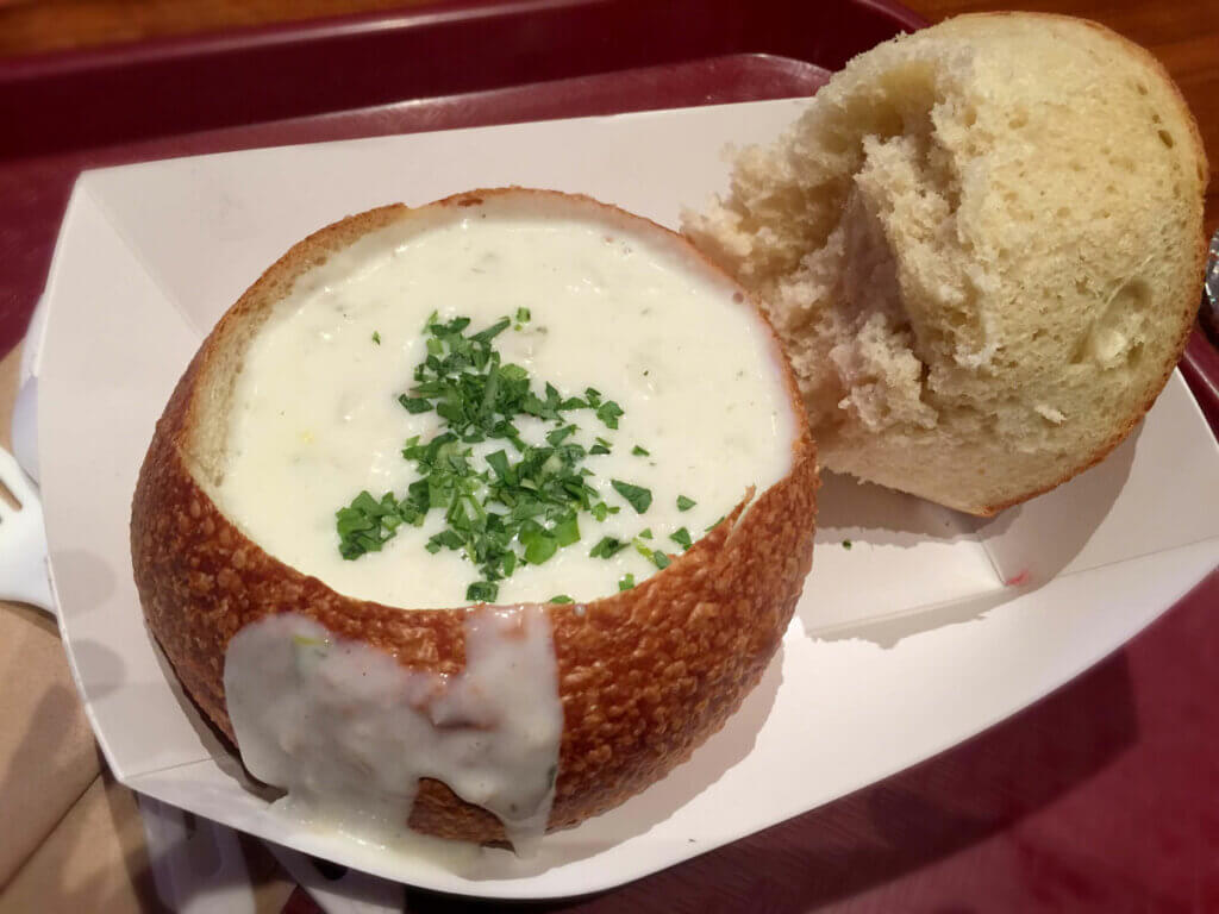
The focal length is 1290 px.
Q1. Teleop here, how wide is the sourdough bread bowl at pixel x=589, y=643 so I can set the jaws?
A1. Just about 5.3 inches.

